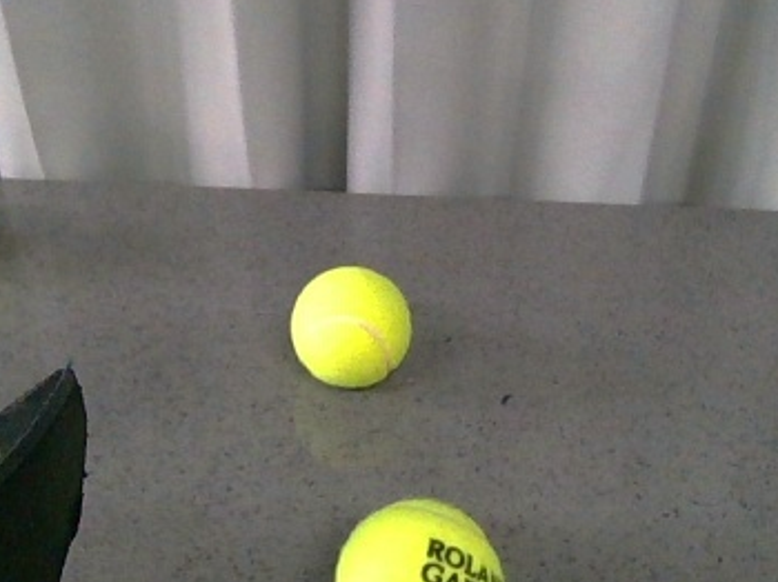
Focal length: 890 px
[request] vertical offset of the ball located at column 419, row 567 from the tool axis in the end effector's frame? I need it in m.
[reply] down 0.220 m
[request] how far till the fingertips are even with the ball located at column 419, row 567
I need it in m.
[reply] 0.146 m
